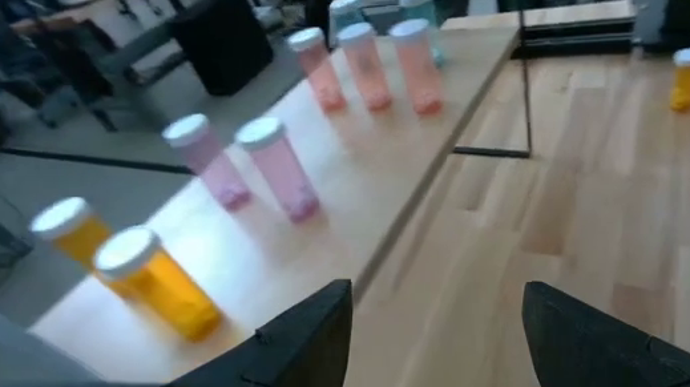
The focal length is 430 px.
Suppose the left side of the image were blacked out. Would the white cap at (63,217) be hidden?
Yes
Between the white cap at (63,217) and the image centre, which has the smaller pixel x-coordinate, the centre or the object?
The object
